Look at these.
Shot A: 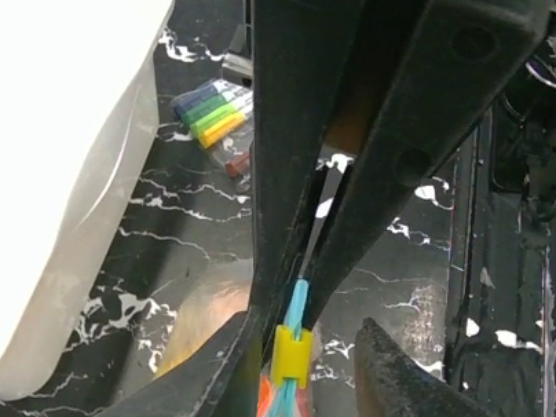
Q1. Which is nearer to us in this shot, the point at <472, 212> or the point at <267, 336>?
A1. the point at <267, 336>

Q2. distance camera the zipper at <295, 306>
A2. about 15.0 cm

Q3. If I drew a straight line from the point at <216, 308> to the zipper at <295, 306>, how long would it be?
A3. about 30.3 cm

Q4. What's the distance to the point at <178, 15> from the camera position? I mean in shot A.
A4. about 58.3 cm

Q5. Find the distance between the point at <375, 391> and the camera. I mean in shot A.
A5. about 9.3 cm

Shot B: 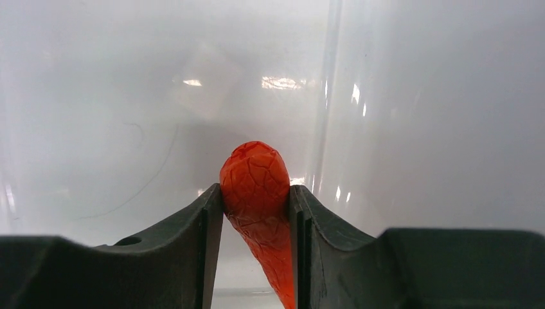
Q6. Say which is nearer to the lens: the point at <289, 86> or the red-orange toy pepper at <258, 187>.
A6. the red-orange toy pepper at <258, 187>

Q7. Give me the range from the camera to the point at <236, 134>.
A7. about 18.0 cm

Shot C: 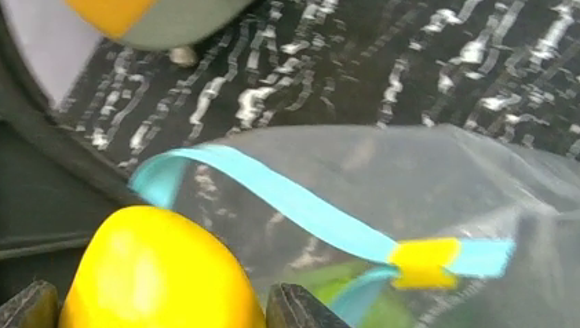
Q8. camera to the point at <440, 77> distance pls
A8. about 48.1 cm

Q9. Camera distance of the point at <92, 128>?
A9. about 63.9 cm

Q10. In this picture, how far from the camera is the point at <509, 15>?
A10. about 48.0 cm

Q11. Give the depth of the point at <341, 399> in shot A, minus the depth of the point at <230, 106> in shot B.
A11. 24.5 cm

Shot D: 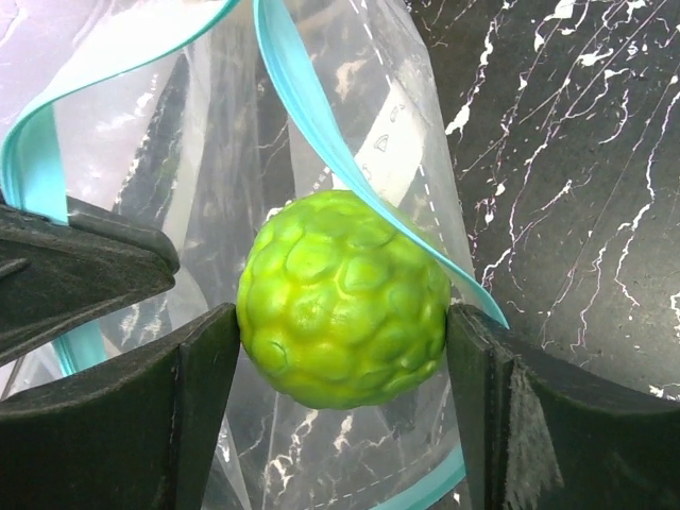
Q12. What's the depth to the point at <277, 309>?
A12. about 12.5 cm

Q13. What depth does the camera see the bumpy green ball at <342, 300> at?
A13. about 12.3 cm

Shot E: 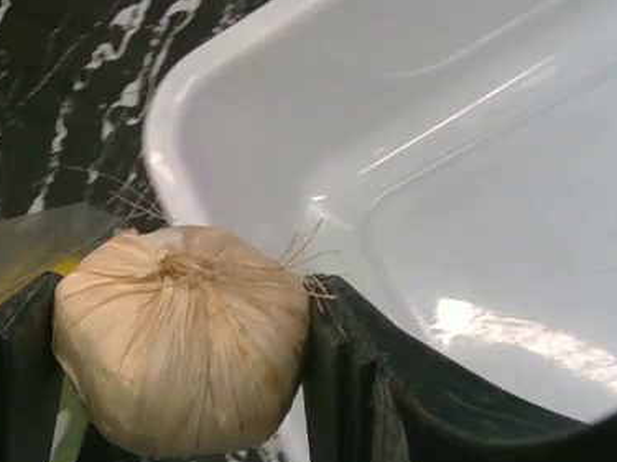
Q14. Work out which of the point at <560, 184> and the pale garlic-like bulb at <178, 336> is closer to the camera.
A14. the pale garlic-like bulb at <178, 336>

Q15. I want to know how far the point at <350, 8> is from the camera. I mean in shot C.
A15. about 55.0 cm

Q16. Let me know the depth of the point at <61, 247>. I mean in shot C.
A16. about 16.4 cm

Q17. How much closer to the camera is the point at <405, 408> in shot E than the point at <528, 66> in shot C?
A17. 37.7 cm

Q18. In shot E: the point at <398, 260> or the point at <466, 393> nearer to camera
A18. the point at <466, 393>

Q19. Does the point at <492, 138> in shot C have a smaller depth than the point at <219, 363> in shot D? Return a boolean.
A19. false

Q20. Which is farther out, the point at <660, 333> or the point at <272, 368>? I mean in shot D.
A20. the point at <660, 333>

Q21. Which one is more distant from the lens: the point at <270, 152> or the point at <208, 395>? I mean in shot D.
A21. the point at <270, 152>

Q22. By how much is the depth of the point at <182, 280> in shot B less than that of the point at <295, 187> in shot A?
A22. 7.2 cm

